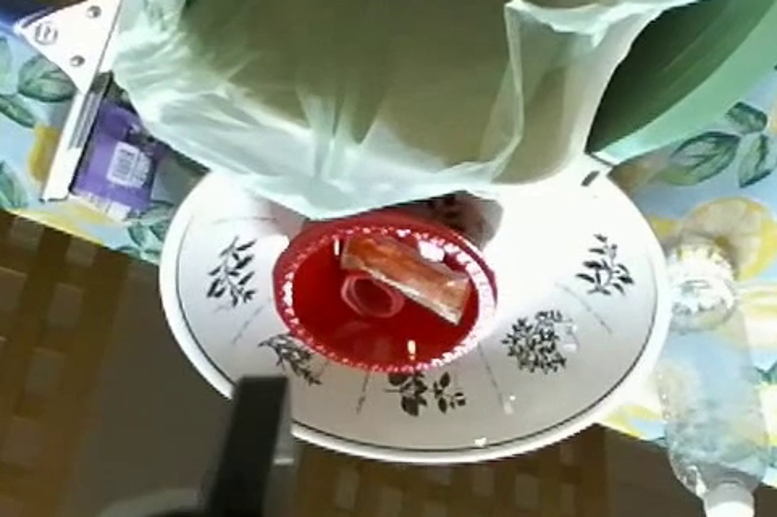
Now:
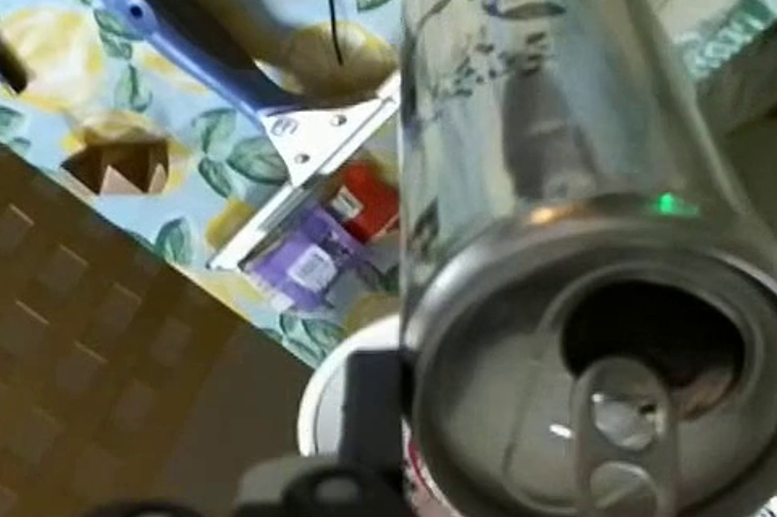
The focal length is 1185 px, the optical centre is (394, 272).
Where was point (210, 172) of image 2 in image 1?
[8, 106]
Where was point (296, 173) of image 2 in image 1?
[79, 79]
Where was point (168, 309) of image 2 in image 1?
[56, 276]
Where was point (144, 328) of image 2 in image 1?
[36, 299]
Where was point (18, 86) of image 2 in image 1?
out of view
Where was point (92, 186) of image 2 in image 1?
out of view
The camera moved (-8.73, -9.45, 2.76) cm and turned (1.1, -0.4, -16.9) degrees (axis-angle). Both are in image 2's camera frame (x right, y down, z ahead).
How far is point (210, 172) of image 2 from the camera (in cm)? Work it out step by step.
Same point in image 1: (8, 106)
Lens distortion: small
Corrected for the turn = (8, 106) rotated by (-1.1, 0.4, 16.9) degrees = (79, 26)
Disparity in y = 26 − 172 = -146 px
Pixels from centre = 26 − 272 = -246 px
Depth = (focal length × move down − pixels from centre × move ahead) / disparity = (1185 × (-9.45) − (-246) × 2.76) / (-146) = (-11198.25 − (-678.96)) / (-146) = -10519.29 / (-146) = 72.0 cm
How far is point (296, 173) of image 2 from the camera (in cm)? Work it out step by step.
Same point in image 1: (79, 79)
Lens distortion: small
Corrected for the turn = (79, 79) rotated by (-1.1, 0.4, 16.9) degrees = (155, 21)
Disparity in y = 21 − 173 = -152 px
Pixels from centre = 21 − 272 = -251 px
Depth = (focal length × move down − pixels from centre × move ahead) / disparity = (1185 × (-9.45) − (-251) × 2.76) / (-152) = (-11198.25 − (-692.76)) / (-152) = -10505.49 / (-152) = 69.1 cm
